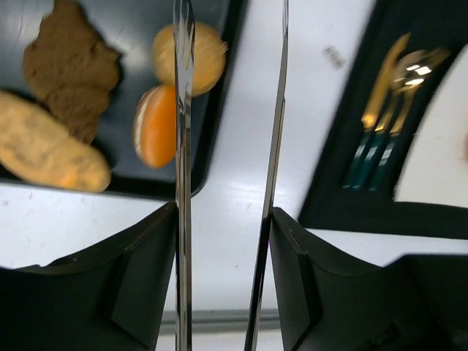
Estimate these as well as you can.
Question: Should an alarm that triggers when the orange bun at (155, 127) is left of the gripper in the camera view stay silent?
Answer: no

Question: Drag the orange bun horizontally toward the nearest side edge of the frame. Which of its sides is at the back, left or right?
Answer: right

